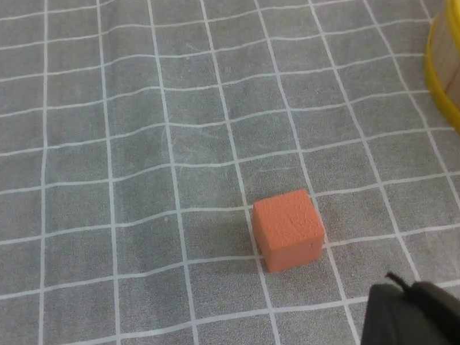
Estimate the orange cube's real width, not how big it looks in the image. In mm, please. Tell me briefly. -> Roughly 42 mm.
